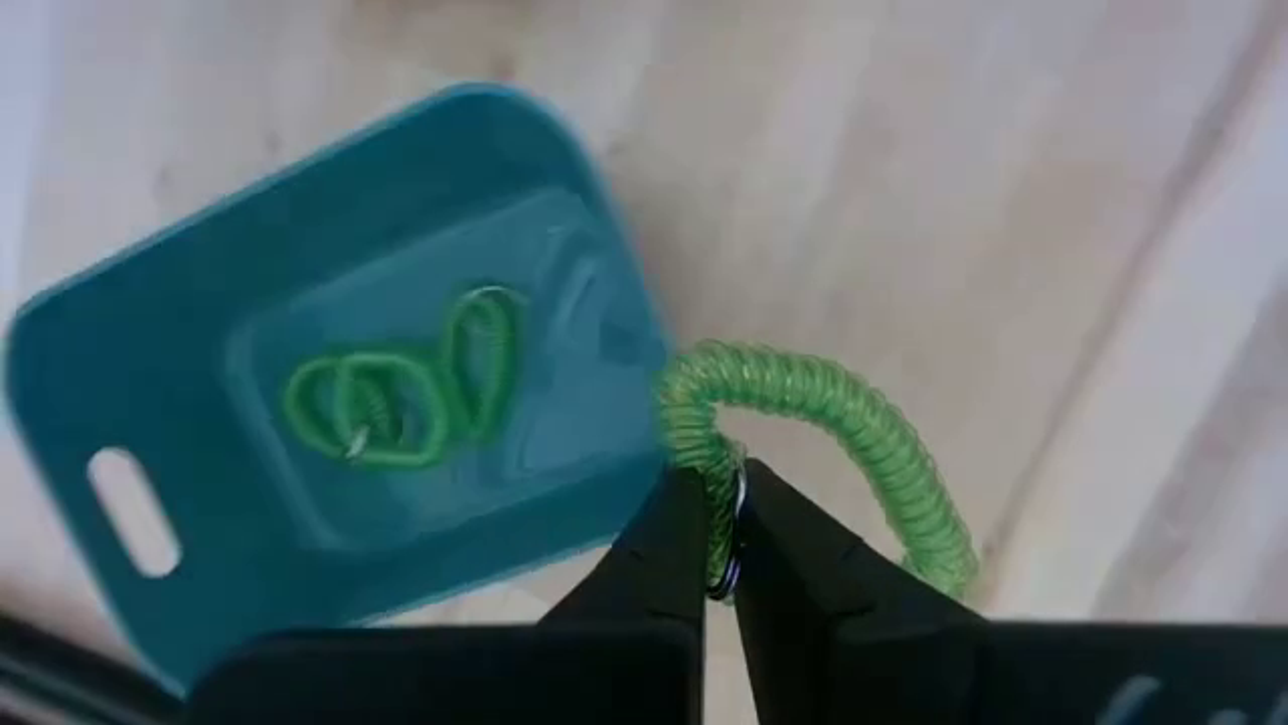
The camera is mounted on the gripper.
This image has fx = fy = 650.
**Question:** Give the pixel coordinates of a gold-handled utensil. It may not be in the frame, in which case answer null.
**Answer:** null

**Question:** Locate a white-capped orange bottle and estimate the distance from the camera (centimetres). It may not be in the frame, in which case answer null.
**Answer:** null

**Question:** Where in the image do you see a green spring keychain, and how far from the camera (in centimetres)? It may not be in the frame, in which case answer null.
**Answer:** (848, 415), 9.3 centimetres

